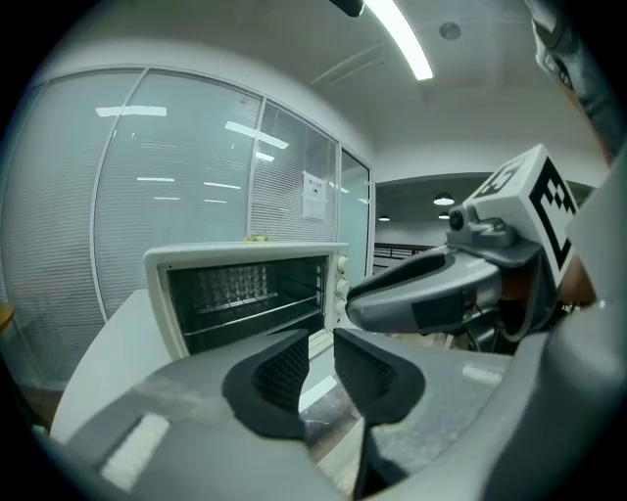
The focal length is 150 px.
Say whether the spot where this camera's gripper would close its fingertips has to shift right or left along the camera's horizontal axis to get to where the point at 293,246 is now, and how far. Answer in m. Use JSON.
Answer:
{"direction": "left", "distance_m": 0.054}

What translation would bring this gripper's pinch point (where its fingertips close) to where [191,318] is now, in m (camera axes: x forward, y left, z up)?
(0.166, 0.313, -0.105)

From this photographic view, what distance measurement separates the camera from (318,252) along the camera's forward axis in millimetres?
330

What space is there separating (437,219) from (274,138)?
5858mm

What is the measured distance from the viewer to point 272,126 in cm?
108.3

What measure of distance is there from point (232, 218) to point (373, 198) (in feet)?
7.463

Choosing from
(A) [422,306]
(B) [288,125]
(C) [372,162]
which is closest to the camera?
(A) [422,306]

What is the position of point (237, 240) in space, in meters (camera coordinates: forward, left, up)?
(1.029, 0.603, 0.097)

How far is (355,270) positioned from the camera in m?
2.319

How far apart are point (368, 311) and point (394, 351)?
0.029 m

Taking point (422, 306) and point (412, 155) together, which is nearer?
point (422, 306)

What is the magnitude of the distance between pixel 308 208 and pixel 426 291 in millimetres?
1489

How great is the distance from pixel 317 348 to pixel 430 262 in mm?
323

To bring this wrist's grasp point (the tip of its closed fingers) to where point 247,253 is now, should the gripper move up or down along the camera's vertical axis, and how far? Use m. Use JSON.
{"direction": "up", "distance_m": 0.052}

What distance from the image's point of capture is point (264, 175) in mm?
1110

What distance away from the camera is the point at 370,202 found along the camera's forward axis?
2.392 meters

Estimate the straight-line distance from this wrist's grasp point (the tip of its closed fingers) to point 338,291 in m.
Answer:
0.280

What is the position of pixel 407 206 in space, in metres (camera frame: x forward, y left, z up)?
(5.130, -3.476, 1.810)

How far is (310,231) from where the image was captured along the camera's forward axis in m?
1.517

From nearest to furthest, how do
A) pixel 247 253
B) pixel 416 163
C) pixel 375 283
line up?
pixel 375 283 → pixel 247 253 → pixel 416 163

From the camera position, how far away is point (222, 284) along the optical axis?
397mm

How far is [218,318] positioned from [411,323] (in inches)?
17.16

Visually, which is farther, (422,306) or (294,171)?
(294,171)

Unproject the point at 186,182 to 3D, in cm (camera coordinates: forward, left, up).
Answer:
(73.1, 86.7, 46.9)

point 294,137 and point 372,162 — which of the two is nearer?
point 294,137

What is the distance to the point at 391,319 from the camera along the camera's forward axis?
7.8 cm

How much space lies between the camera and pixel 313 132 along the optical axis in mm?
1406
